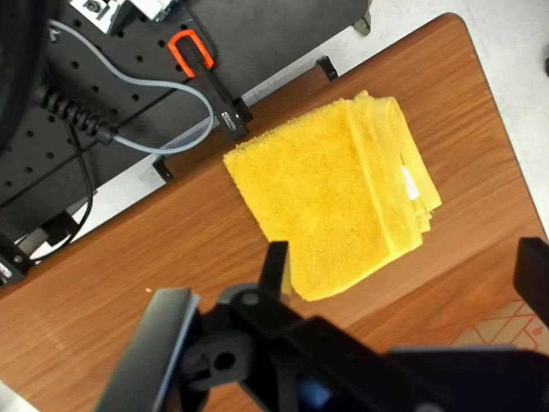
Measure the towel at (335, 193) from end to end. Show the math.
Physical size: about 17.5 cm
Opposite edges: (263, 232), (418, 151)
Size in the image = sqrt((418 - 263)^2 + (232 - 151)^2) = 175 px
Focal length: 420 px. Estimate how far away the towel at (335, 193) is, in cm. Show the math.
Distance from the camera = focal length * physical size / size in the image = 420 * 17.5 / 175 = 42.0 cm
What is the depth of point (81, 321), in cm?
43.5
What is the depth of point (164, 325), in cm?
10.1
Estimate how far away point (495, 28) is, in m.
1.143
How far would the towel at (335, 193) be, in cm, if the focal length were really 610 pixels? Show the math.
Distance from the camera = focal length * physical size / size in the image = 610 * 17.5 / 175 = 61.0 cm
